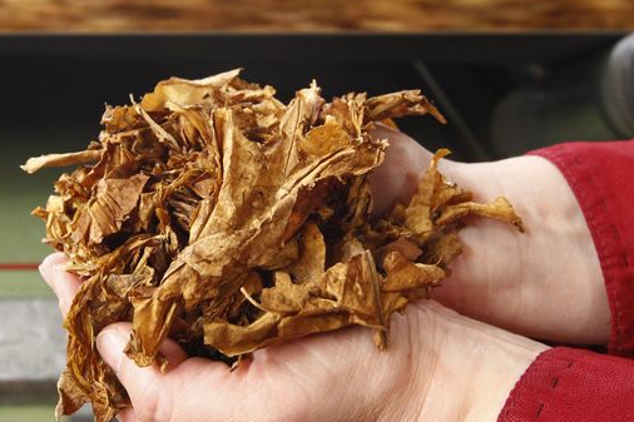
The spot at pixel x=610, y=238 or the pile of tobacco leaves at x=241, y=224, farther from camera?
spot at pixel x=610, y=238

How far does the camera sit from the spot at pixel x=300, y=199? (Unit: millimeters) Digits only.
400

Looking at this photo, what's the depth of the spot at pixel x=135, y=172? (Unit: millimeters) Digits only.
444

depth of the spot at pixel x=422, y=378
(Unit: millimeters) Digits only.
424

